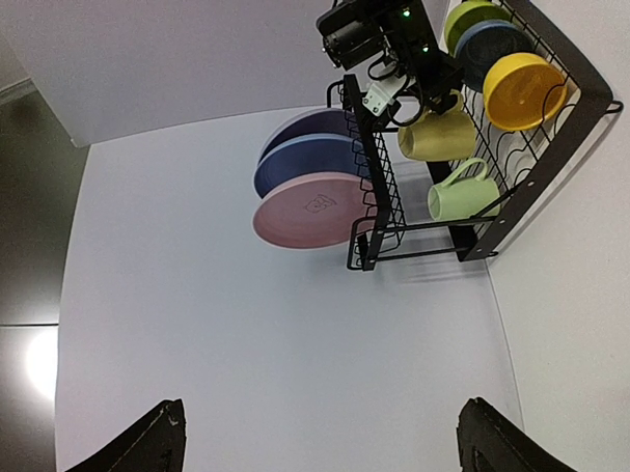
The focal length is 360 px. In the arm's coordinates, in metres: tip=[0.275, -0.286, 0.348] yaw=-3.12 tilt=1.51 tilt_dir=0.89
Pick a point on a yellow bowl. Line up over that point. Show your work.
Yellow bowl: pixel (524, 90)
Where the gripper would land: right of the image
Error right in the image ~ -0.266 m
Error up in the image ~ -0.185 m
Image right, in the arm's axes = (cos(yaw), sin(yaw)) = (cos(-3.12), sin(-3.12)) = (-1.000, -0.022)
Image up, in the arm's axes = (-sin(yaw), cos(yaw)) = (0.022, -1.000)
Move = error right * image right + error up * image up = -0.266 * (-1.000, -0.022) + (-0.185) * (0.022, -1.000) = (0.262, 0.191) m
New position = tip + move = (0.275, -0.286) + (0.262, 0.191) = (0.537, -0.095) m
Distance to move = sqrt(0.262**2 + 0.191**2) = 0.324 m
Lined up already (within 0.02 m)? 0.324 >= 0.02, so no
